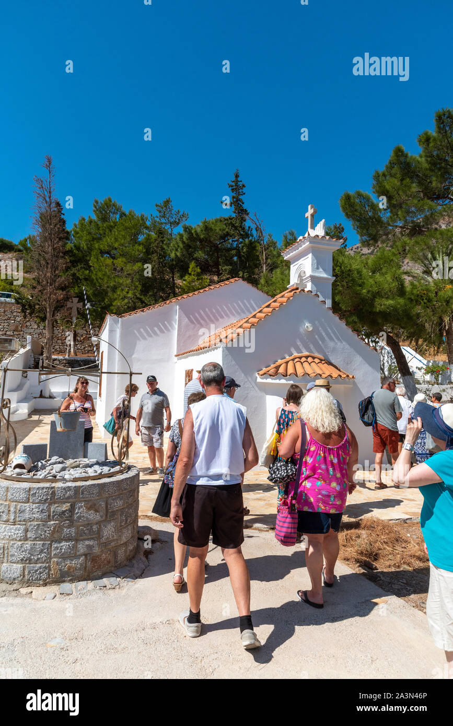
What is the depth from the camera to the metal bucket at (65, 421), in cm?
441.0
